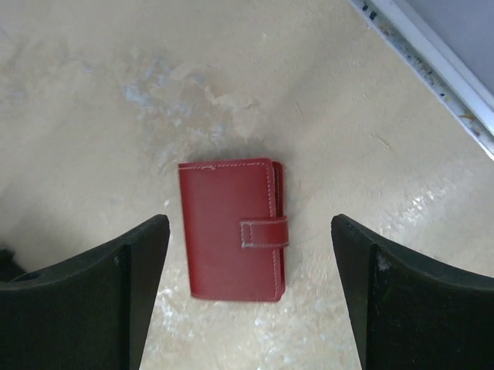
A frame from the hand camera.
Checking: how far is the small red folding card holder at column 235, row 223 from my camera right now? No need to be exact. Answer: Roughly 21 centimetres.
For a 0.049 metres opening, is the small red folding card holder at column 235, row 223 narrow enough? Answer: no
